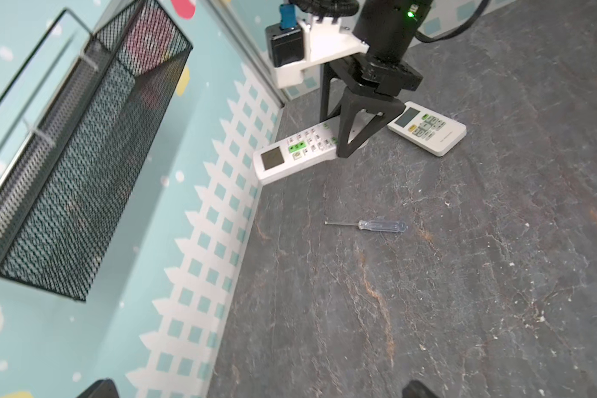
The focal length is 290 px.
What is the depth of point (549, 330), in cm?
31.1
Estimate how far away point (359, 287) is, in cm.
46.4
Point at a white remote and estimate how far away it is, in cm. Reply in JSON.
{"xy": [420, 124], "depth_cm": 50.0}
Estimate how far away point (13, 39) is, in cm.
40.9
